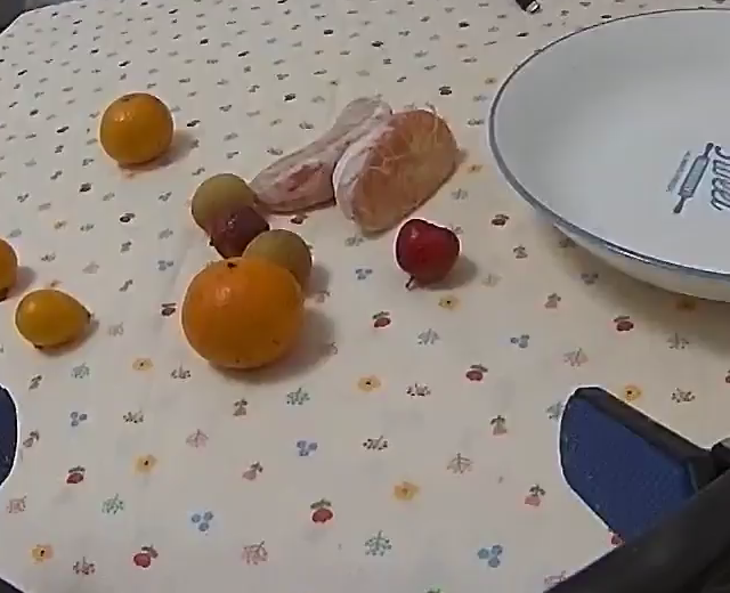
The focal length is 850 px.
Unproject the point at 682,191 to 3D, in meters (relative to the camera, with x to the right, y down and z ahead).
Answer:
(0.134, -0.041, 0.339)

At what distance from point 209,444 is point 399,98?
0.235 metres

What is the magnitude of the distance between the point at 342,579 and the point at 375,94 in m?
0.288

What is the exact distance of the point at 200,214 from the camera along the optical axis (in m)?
0.371

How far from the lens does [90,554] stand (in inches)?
10.02

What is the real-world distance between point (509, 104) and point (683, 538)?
0.983 feet

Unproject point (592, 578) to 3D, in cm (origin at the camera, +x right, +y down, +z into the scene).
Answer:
(2.0, 2.5, 7.0)

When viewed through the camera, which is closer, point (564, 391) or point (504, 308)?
point (564, 391)

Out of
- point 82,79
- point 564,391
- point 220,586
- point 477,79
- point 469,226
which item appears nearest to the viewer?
point 220,586

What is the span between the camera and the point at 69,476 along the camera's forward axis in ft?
0.923

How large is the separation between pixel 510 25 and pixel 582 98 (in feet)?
0.461

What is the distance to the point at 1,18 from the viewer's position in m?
1.800

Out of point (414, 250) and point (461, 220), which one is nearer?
point (414, 250)

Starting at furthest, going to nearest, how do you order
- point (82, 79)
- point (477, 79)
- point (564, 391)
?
1. point (82, 79)
2. point (477, 79)
3. point (564, 391)

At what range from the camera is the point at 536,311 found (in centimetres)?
31.0

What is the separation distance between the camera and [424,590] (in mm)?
232

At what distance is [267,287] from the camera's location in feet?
0.977

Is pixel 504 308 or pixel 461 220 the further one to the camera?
pixel 461 220

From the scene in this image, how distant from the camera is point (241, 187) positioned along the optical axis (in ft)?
1.213

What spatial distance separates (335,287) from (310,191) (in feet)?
0.188

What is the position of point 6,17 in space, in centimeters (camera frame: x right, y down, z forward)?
(-85.2, -65.3, 182.4)

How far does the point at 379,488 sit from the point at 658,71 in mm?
251

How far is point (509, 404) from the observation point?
11.00 inches
